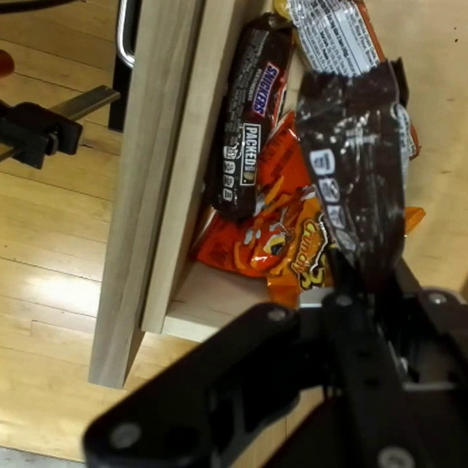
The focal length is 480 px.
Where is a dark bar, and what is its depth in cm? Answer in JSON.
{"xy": [357, 162], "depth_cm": 12.6}
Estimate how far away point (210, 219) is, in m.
0.308
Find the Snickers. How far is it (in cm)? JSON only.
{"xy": [253, 123], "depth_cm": 28.2}
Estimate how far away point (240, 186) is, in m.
0.290
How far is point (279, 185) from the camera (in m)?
0.303
